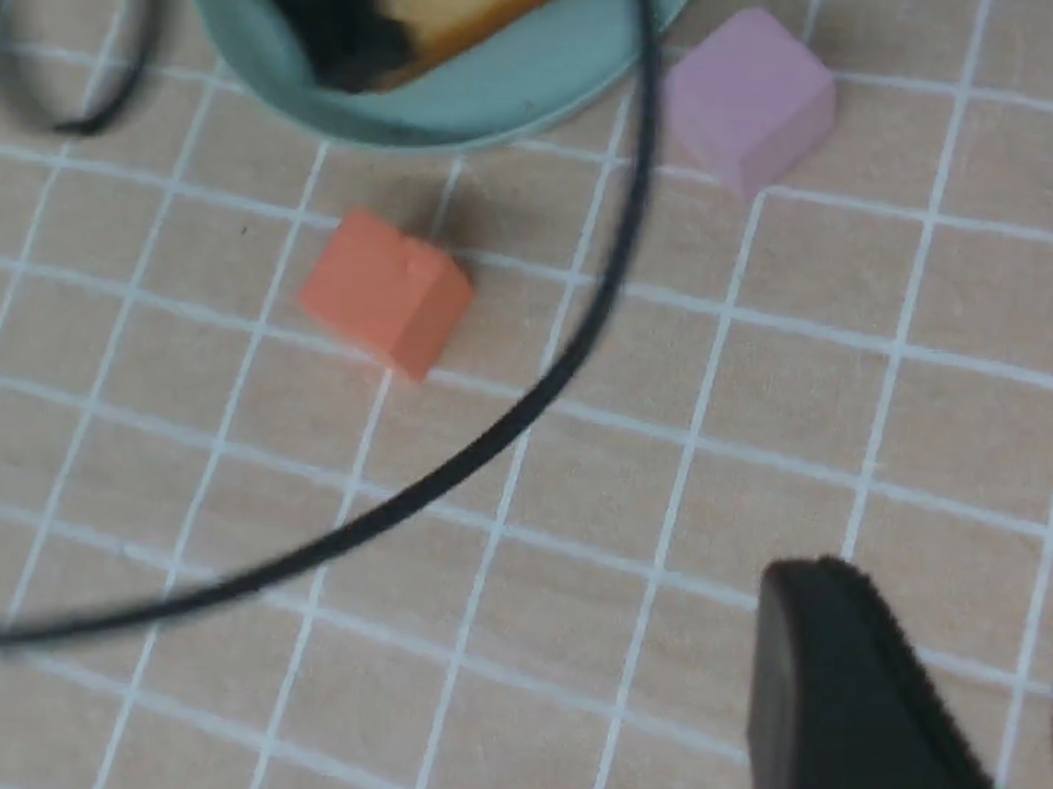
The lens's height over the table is 38.6 cm.
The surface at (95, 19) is 0.0 cm above the table.
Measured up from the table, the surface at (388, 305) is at 3.4 cm.
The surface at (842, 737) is 29.9 cm above the table.
